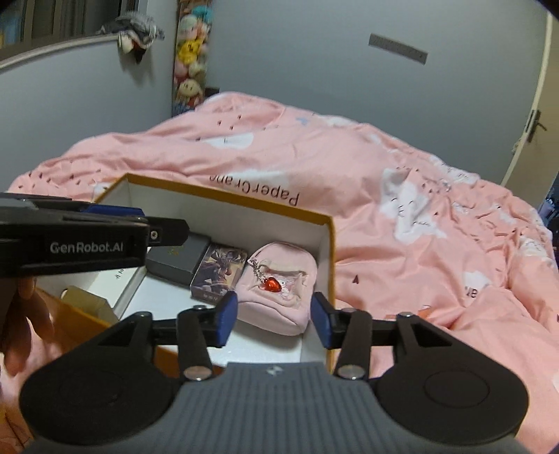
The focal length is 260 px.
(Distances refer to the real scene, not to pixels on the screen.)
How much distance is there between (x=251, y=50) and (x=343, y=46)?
2.219ft

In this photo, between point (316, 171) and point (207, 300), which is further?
point (316, 171)

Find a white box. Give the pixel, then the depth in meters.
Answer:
[118,283], 0.288 meters

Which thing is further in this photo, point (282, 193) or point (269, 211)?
point (282, 193)

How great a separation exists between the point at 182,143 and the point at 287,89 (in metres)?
1.510

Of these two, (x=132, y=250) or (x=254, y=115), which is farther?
(x=254, y=115)

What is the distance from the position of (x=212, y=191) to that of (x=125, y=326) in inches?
10.56

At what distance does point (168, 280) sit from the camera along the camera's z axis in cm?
34.0

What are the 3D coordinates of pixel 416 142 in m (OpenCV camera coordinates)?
(1.042, -0.691, 1.665)

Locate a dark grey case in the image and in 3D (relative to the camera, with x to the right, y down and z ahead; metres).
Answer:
[184, 258], at (-0.123, 0.031, 0.335)

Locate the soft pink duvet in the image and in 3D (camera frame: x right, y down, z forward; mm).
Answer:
(384, 244), at (179, 15, 409)

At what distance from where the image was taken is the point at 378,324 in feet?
0.296

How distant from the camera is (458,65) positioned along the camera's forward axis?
121.1 cm

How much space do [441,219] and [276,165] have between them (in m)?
0.430

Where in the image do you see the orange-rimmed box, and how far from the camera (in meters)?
(223, 200), 0.332 meters

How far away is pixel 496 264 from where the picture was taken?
43.7 centimetres

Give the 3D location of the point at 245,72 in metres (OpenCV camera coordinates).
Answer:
(-0.233, -1.237, 1.708)

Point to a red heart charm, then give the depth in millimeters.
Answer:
(273, 285), 301 millimeters

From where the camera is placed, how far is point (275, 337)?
1.001 feet

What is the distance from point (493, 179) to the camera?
4.980 ft

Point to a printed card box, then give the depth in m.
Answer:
(218, 275), 0.336 m

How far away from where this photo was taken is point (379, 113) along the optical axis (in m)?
1.637

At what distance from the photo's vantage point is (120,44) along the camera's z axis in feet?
3.396
